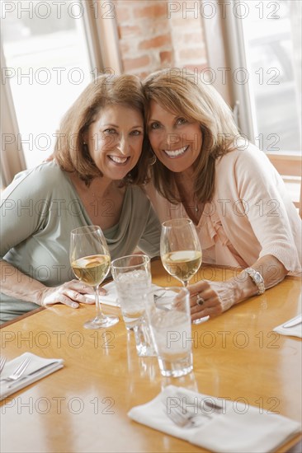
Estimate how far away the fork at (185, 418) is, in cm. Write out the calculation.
Endpoints: (166, 410), (201, 423)
Real size ≈ 6.0 cm
Size in the image = √((201 - 166)² + (423 - 410)²) = 37 px
Focal length ≈ 950 px
Distance = focal length × real size / size in the image = 950 × 6.0 / 37 = 154.1 cm
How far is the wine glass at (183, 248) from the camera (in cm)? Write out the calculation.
Endpoints: (184, 218), (184, 286)
Real size ≈ 13.8 cm
Size in the image = 286 - 218 = 68 px
Distance = focal length × real size / size in the image = 950 × 13.8 / 68 = 192.8 cm
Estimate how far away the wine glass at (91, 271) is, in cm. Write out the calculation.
Endpoints: (84, 226), (104, 328)
Real size ≈ 21.6 cm
Size in the image = √((104 - 84)² + (328 - 226)²) = 104 px
Distance = focal length × real size / size in the image = 950 × 21.6 / 104 = 197.3 cm
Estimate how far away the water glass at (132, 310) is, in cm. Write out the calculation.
Endpoints: (131, 254), (139, 356)
Real size ≈ 19.9 cm
Size in the image = √((139 - 131)² + (356 - 254)²) = 102 px
Distance = focal length × real size / size in the image = 950 × 19.9 / 102 = 185.3 cm
